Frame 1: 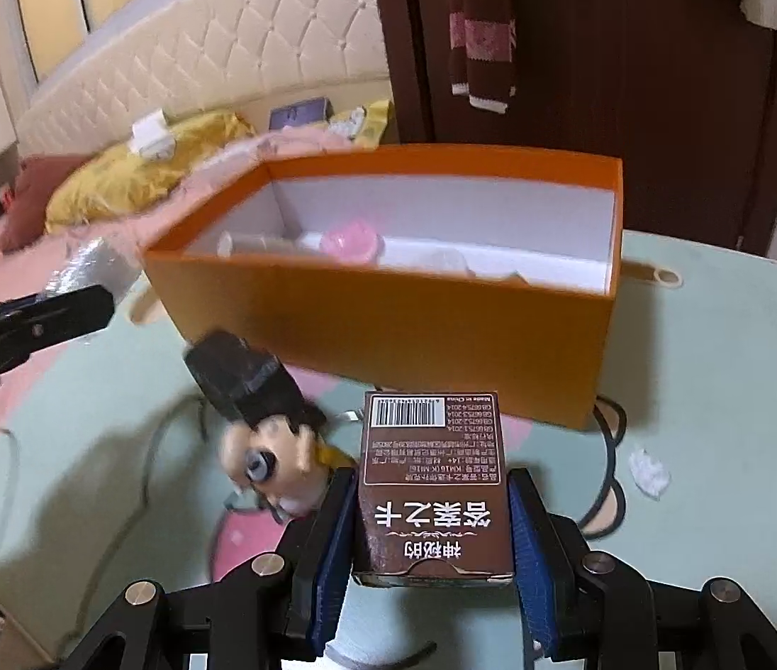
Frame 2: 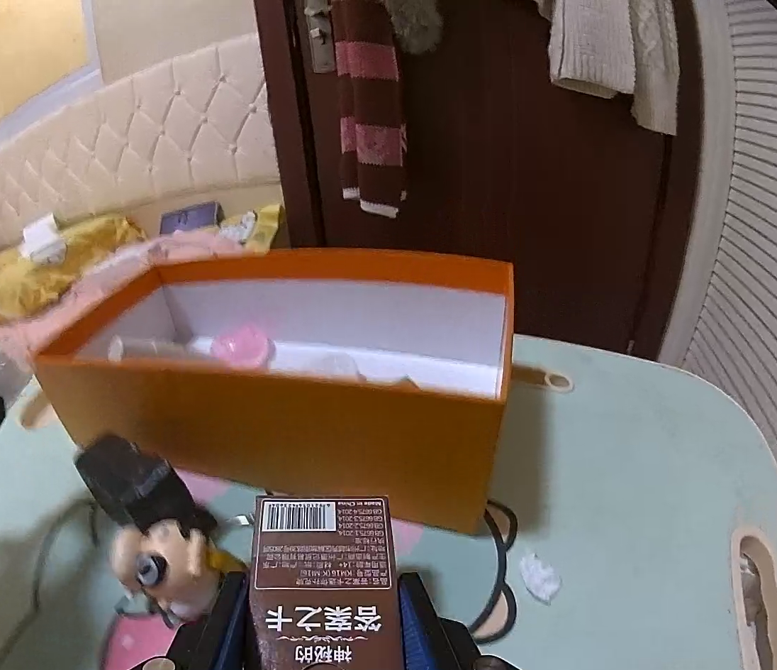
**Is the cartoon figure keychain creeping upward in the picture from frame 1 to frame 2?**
no

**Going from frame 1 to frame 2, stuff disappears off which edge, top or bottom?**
bottom

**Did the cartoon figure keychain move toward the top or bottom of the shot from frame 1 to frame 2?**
bottom

